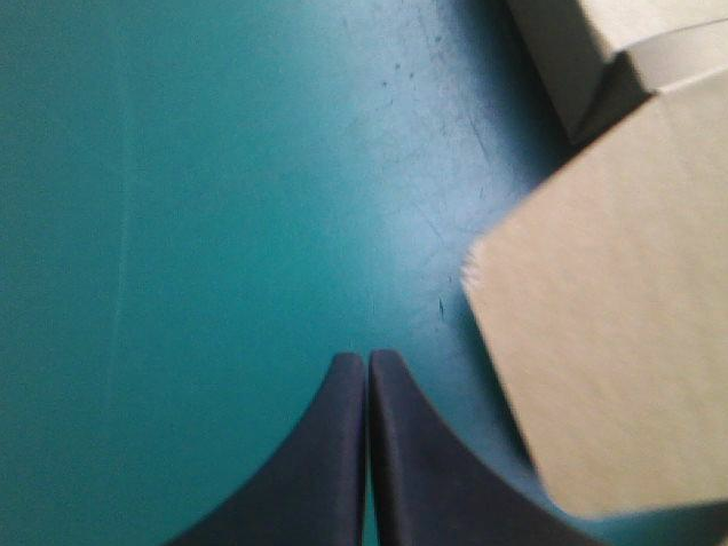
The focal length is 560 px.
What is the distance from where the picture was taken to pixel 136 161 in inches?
13.16

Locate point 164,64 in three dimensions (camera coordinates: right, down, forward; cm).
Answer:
(-12.2, -12.8, 34.3)

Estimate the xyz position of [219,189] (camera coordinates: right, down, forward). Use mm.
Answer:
(-84, -49, 327)

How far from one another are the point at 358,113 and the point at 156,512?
0.244 metres

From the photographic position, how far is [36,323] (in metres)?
0.326

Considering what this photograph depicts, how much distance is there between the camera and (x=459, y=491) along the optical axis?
70 mm

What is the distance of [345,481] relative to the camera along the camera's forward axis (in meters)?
0.074

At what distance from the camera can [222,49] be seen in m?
0.341

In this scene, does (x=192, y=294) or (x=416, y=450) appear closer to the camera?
(x=416, y=450)

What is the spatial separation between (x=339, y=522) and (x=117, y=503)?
11.48 inches

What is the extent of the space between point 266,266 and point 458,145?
0.128 m

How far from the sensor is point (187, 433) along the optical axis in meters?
0.310

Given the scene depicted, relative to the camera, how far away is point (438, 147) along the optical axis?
31.9 cm

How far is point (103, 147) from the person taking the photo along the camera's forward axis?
13.30 inches

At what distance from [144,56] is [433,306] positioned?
0.233 m

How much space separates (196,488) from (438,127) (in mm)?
237

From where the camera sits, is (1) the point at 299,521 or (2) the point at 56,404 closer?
(1) the point at 299,521

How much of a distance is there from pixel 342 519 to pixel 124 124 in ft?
1.086

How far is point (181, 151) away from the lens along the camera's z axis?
33.3 cm

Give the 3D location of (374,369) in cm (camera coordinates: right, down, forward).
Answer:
(0.2, 1.8, 10.7)

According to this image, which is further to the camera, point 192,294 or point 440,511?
point 192,294
